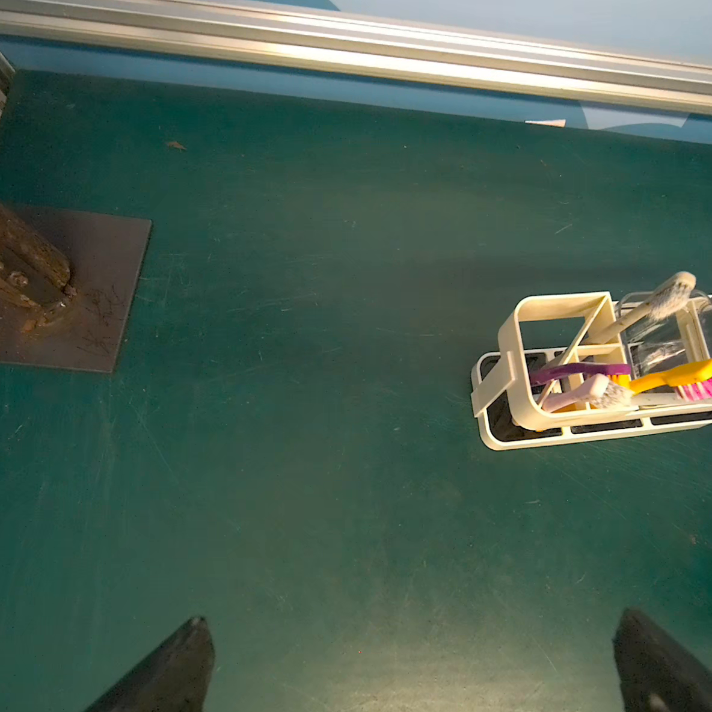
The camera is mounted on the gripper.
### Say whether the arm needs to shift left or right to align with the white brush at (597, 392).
right

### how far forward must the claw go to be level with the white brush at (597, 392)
about 14.5 cm

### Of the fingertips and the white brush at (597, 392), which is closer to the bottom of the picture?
the fingertips

